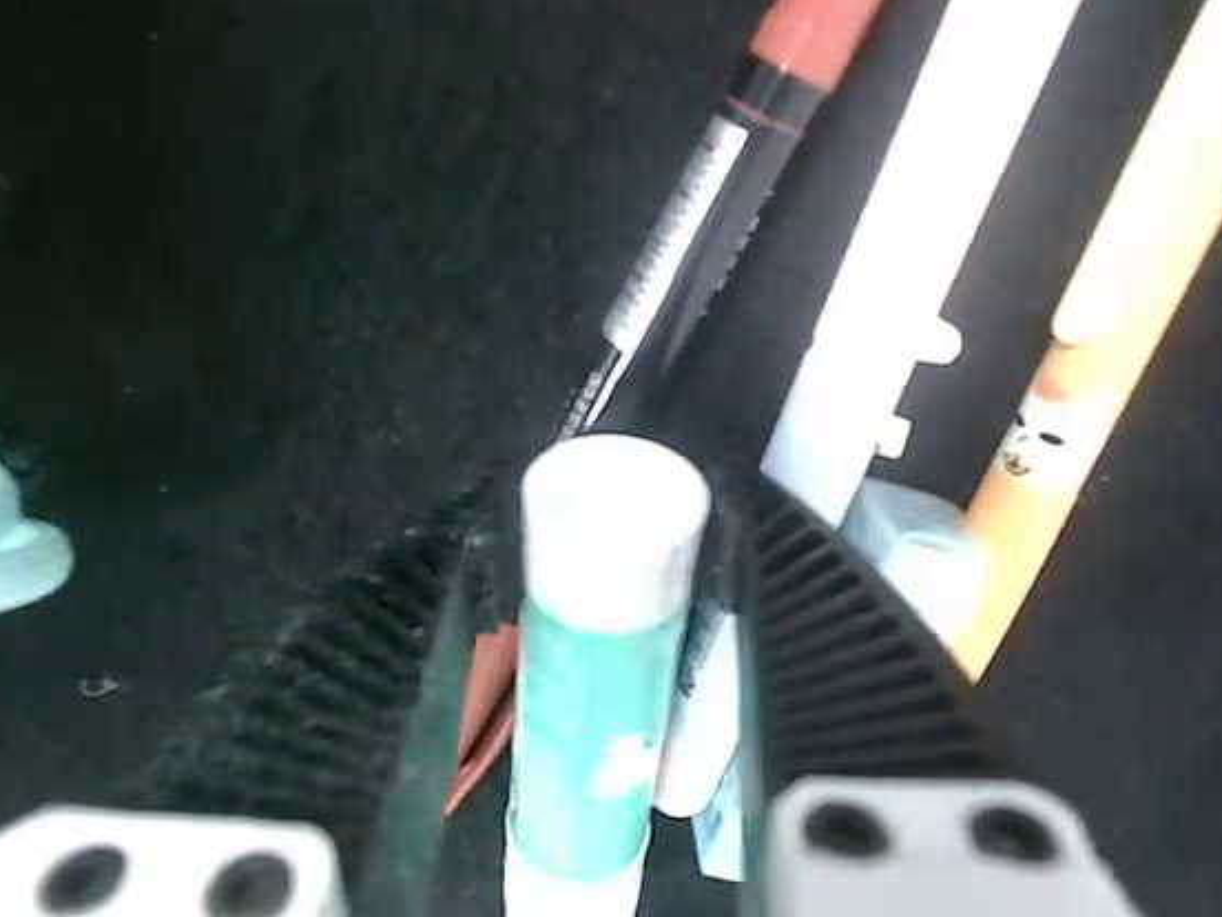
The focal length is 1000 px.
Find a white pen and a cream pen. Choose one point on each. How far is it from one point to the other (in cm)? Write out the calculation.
White pen: pixel (950, 189), depth ≈ 11.8 cm
Cream pen: pixel (1147, 253), depth ≈ 12.3 cm
Difference across the image ≈ 2.7 cm
Depth difference = 12.3 − 11.8 = 0.5 cm
Total distance = √(difference across the image² + depth difference²) = √(2.7² + 0.5²) = 2.7 cm
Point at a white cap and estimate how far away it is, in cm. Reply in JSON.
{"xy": [614, 537], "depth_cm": 11.4}
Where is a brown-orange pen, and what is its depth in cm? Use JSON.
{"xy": [798, 78], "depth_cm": 11.5}
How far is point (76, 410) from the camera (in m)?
0.132
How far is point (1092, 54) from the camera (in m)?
0.119
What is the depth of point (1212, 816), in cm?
16.3
